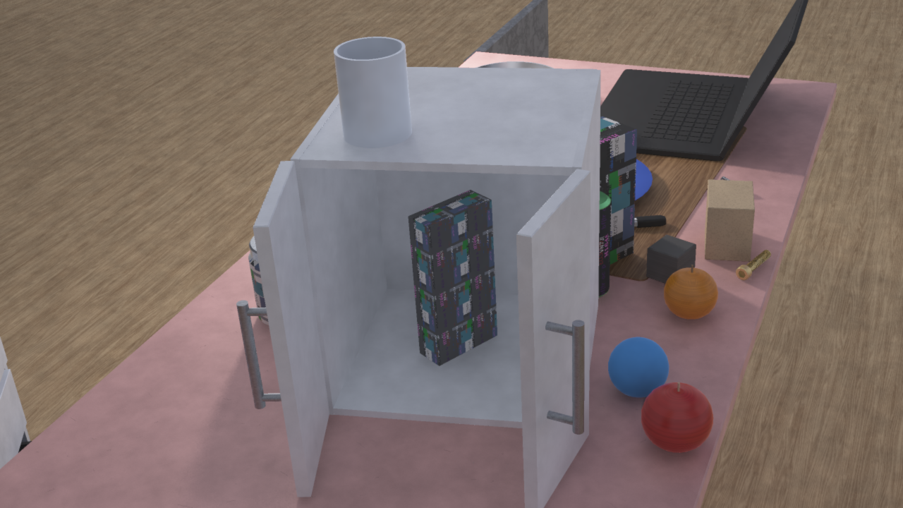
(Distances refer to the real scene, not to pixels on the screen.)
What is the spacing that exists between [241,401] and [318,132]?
1.106ft

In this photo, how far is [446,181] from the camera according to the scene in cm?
135.1

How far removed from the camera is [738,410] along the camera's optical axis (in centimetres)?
248.6

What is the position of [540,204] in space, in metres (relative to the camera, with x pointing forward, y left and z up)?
(1.342, -0.108, 0.060)

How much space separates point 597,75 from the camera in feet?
4.029

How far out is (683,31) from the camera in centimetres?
475.9

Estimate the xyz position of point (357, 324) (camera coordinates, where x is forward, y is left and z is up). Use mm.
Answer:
(1311, 112, -84)

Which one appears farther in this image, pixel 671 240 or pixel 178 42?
pixel 178 42

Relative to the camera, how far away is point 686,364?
4.189 feet

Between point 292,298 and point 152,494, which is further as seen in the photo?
point 152,494

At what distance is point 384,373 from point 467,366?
3.78 inches

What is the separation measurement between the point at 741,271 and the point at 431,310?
17.22 inches

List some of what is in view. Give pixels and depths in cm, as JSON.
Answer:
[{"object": "cube", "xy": [669, 257], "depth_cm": 140.5}, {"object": "mug", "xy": [373, 92], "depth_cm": 106.3}]

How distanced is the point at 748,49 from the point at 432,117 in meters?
3.659

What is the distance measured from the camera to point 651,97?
1.949 metres

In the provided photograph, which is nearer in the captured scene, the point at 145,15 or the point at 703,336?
the point at 703,336

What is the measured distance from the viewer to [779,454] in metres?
2.352

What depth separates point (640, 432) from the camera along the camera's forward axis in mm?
1175
